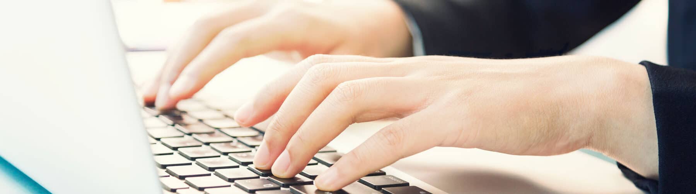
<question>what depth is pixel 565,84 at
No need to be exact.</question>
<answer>Approx. 36 centimetres.</answer>
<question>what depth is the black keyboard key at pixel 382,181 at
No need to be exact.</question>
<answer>Approx. 32 centimetres.</answer>
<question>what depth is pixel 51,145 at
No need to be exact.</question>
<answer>Approx. 24 centimetres.</answer>
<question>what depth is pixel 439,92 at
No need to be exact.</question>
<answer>Approx. 34 centimetres.</answer>
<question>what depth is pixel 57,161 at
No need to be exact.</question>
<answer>Approx. 24 centimetres.</answer>
